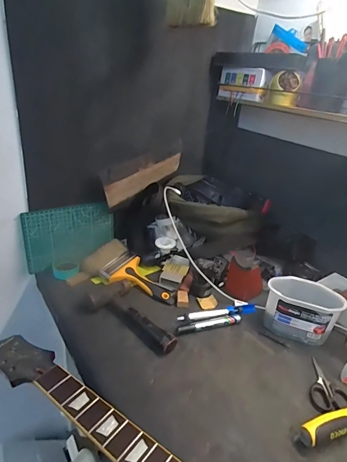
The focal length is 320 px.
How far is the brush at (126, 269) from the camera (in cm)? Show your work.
Opposite edges: (86, 258), (174, 302)
Real size across the line of sight ≈ 23.0 cm
Size in pixels = √((174 - 86)² + (302 - 258)²) = 98 px
Distance = focal length × real size / size in pixels = 320 × 23.0 / 98 = 75.1 cm
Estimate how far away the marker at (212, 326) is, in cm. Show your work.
Opposite edges: (175, 331), (241, 318)
Real size across the line of sight ≈ 13.6 cm
Size in pixels = √((241 - 175)² + (331 - 318)²) = 67 px
Distance = focal length × real size / size in pixels = 320 × 13.6 / 67 = 65.0 cm
